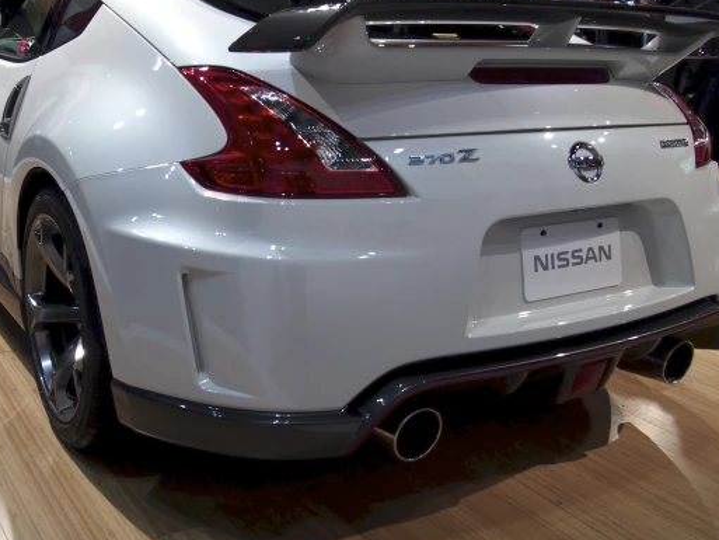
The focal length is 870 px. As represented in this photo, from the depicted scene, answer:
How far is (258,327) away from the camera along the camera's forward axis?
59.3 inches

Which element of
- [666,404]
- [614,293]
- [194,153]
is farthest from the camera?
[666,404]

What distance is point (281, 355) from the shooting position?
4.98 ft

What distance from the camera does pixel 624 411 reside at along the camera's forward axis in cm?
252

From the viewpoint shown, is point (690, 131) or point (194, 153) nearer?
point (194, 153)

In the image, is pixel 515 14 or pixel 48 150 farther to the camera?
pixel 48 150

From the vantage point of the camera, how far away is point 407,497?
1992 millimetres

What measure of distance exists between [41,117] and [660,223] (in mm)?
1421

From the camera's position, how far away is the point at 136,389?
1.71 meters

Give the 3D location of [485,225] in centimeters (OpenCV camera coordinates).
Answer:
(23, -8, 162)

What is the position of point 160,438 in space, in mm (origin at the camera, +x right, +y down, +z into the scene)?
(-396, 334, 1697)

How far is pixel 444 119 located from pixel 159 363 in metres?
0.71

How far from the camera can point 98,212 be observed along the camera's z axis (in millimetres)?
1700

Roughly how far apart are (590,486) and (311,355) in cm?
94

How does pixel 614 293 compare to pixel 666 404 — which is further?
pixel 666 404

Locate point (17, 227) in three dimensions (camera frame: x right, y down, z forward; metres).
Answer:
(-0.90, -0.11, 2.23)

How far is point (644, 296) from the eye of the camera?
6.23ft

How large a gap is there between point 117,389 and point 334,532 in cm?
55

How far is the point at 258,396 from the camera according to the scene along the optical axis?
155cm

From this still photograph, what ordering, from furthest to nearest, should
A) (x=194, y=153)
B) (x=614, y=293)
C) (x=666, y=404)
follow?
(x=666, y=404) > (x=614, y=293) > (x=194, y=153)

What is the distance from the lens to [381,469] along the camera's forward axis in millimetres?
2097

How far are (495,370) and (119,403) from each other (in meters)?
0.76

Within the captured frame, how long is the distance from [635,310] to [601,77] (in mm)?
505
